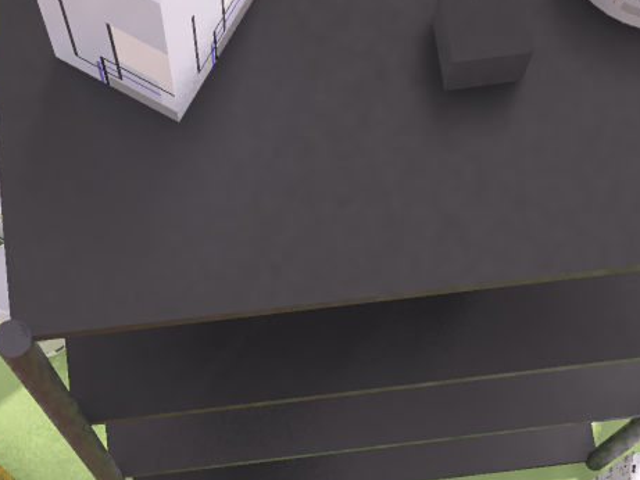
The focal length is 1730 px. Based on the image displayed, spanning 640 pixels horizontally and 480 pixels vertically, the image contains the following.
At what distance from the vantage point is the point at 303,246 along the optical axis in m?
0.722

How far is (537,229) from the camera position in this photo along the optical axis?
726 mm

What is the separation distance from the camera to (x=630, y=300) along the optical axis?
3.122ft

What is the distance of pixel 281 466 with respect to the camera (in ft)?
4.504

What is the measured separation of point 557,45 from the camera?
2.455ft

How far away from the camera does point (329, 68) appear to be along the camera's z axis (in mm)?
743

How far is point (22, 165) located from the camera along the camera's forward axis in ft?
2.387

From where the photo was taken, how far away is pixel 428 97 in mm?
740

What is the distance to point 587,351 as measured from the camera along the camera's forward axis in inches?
37.15
